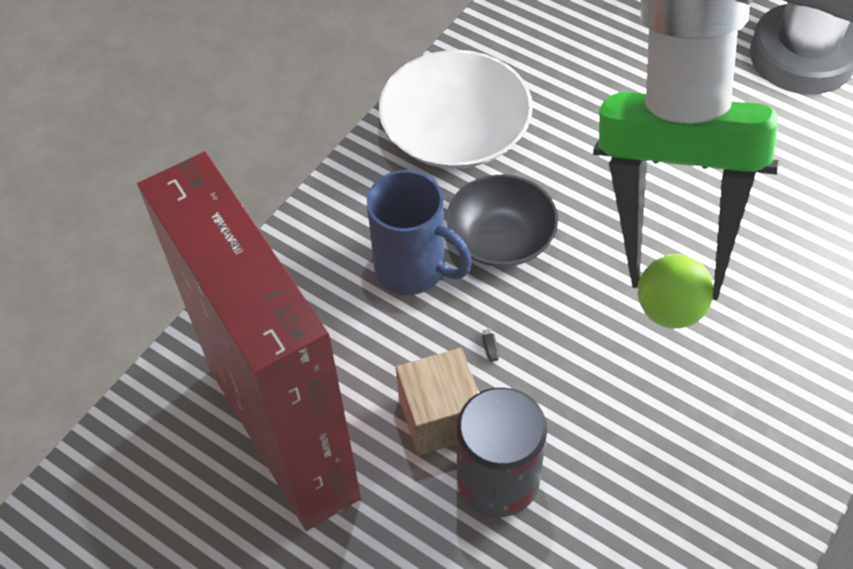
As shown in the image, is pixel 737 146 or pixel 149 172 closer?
pixel 737 146

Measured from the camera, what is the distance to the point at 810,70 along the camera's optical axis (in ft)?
3.935

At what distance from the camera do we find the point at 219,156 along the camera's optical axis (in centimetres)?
219.9

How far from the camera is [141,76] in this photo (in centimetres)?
232.5

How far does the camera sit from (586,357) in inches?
41.40

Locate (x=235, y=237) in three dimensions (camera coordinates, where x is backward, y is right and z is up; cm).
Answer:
(-78.3, -13.5, 3.3)

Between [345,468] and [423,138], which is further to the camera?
[423,138]

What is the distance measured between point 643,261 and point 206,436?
46.1 centimetres

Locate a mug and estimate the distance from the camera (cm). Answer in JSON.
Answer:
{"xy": [411, 248], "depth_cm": 102.9}

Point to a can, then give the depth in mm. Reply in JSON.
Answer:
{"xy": [500, 451], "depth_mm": 881}

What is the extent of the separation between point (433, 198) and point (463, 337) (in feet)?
0.449

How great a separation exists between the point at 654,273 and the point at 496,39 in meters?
0.540

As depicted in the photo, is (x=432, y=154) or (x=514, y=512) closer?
(x=514, y=512)

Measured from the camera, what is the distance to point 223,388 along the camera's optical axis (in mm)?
1016

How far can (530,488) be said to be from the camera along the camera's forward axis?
934 millimetres

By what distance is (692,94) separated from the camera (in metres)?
0.727

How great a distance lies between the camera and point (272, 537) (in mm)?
962

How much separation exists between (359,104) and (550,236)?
4.072ft

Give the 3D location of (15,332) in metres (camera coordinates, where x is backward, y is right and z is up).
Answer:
(-1.986, -0.740, -0.086)
